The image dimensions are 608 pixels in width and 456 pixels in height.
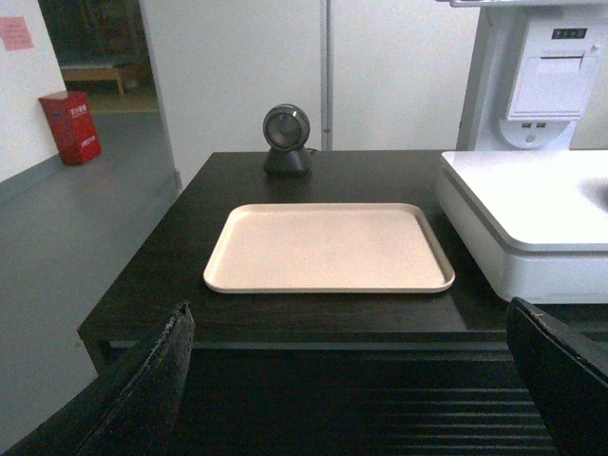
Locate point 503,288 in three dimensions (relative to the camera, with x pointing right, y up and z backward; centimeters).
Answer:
(19.7, -5.4, -39.5)

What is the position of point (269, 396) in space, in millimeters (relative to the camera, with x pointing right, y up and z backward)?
(-50, -183, -433)

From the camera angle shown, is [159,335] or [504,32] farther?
[504,32]

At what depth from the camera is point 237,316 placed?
413 mm

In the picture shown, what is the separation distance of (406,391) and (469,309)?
116 mm

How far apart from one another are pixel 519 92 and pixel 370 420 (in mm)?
530

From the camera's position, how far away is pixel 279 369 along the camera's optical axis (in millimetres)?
413

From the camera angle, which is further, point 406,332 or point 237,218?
point 237,218

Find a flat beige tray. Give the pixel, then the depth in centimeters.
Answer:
(328, 247), 52.6 centimeters

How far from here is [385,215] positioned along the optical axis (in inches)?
23.62

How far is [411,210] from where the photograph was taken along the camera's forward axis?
0.602 meters

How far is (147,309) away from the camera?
0.426 m

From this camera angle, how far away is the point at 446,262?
1.541ft

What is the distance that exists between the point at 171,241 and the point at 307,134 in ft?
1.115

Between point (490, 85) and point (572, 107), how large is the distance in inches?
5.12

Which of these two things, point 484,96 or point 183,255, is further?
point 484,96

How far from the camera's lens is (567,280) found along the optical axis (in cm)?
37.7

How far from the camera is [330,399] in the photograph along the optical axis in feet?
1.421
